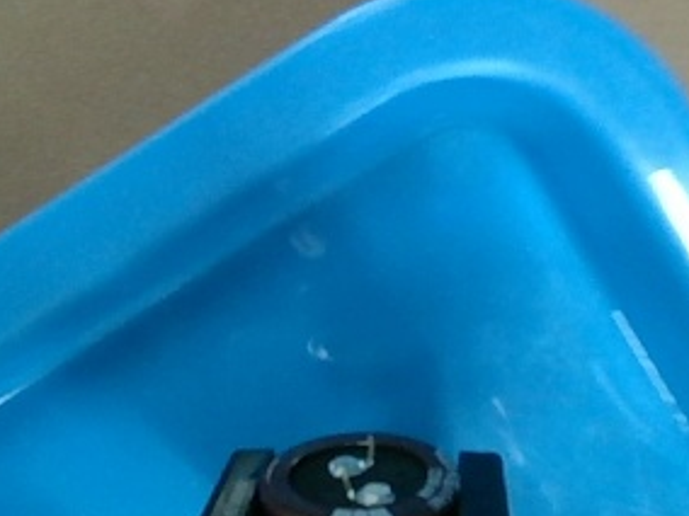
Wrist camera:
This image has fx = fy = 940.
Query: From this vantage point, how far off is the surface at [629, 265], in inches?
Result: ~6.2 inches.
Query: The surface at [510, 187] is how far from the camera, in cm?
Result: ~16.1 centimeters.
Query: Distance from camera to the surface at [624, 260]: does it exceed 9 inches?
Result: No.
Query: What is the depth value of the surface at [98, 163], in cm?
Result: ~16.7 centimeters.
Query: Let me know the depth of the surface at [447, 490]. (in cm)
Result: ~13.7 centimeters.
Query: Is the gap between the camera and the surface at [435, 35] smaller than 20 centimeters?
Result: Yes.
